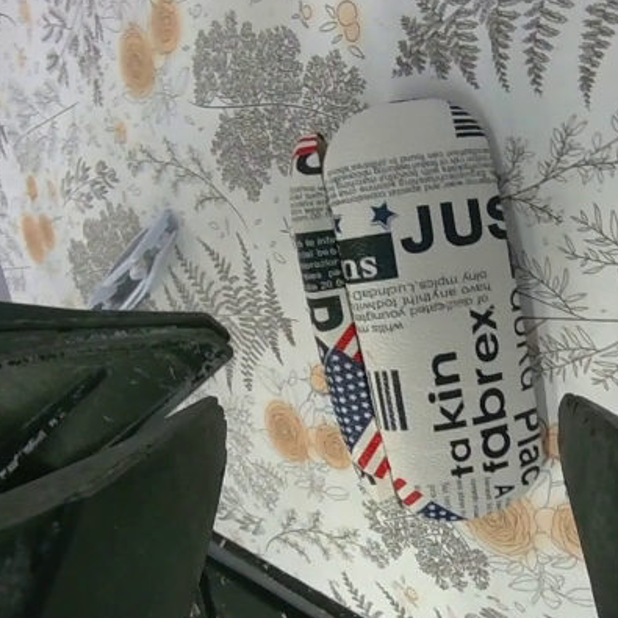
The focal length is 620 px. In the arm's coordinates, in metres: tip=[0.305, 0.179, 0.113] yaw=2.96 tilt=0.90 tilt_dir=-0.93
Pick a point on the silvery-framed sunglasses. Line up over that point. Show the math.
Silvery-framed sunglasses: at (140, 258)
Going straight down, the gripper lands at: (582, 323)
Offset right in the image ≈ -0.267 m
Offset up in the image ≈ -0.004 m
Image right, in the arm's axes = (cos(yaw), sin(yaw)) = (cos(2.96), sin(2.96)) = (-0.984, 0.181)
Image up, in the arm's axes = (-sin(yaw), cos(yaw)) = (-0.181, -0.984)
Move = offset right · image right + offset up · image up = -0.267 · (-0.984, 0.181) + (-0.004) · (-0.181, -0.984) = (0.263, -0.044) m
Goal = tip + move = (0.305, 0.179) + (0.263, -0.044) = (0.568, 0.135) m
Length of the move = √(0.263² + (-0.044)²) = 0.267 m
Lined up to begin with (within 0.02 m)? 0.267 ≥ 0.02, so no
